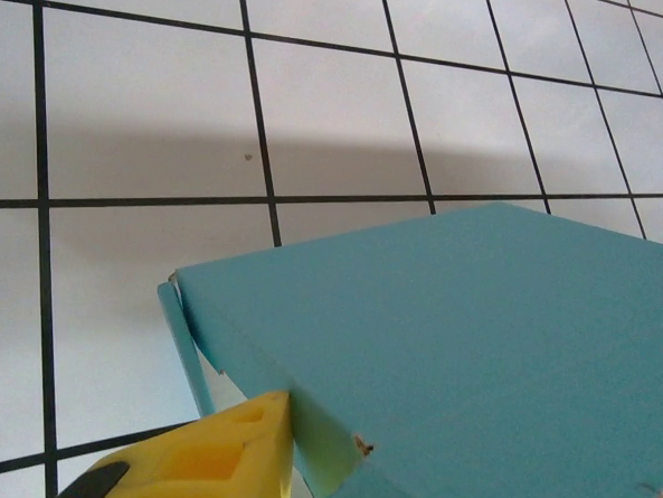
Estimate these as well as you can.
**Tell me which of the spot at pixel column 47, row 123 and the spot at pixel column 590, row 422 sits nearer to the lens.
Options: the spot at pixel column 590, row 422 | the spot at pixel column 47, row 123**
the spot at pixel column 590, row 422

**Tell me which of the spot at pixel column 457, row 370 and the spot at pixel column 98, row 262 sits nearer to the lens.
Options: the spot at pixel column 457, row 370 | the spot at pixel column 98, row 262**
the spot at pixel column 457, row 370

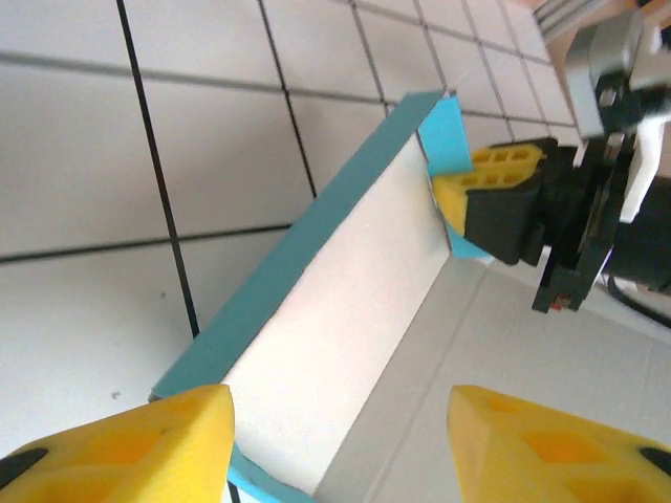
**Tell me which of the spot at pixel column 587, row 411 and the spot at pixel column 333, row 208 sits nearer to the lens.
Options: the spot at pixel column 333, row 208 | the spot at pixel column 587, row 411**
the spot at pixel column 333, row 208

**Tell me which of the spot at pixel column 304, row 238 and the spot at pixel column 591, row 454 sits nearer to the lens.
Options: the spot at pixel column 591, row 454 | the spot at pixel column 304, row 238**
the spot at pixel column 591, row 454

